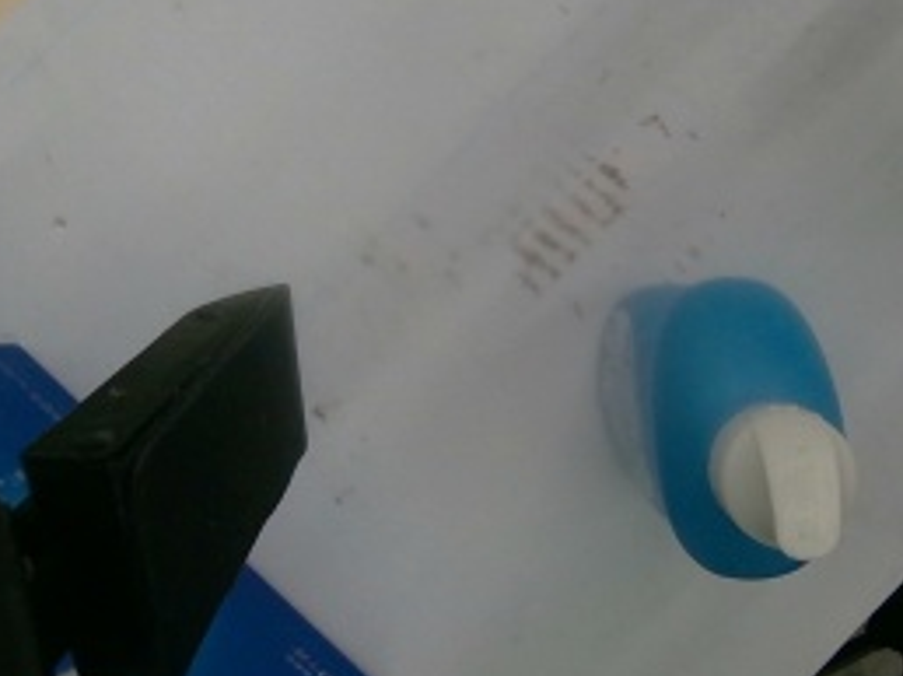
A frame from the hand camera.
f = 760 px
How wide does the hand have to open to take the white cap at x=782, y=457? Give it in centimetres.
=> 3.1 cm.
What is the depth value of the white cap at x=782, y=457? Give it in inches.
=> 6.8 in.
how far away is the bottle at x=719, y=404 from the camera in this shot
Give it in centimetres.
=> 19.4 cm.
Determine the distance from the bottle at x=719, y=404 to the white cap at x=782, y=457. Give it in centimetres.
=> 2.5 cm.
